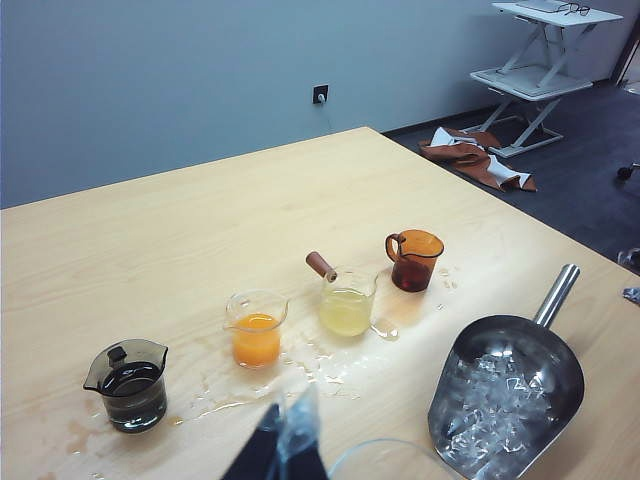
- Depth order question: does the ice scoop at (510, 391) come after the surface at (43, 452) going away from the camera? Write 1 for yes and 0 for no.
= 1
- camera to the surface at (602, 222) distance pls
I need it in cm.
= 232.8
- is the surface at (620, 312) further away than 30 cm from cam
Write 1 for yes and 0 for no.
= 1
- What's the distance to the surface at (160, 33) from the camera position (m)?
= 1.705
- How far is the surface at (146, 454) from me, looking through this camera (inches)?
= 15.2
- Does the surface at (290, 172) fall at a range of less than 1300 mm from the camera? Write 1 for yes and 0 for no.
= 1
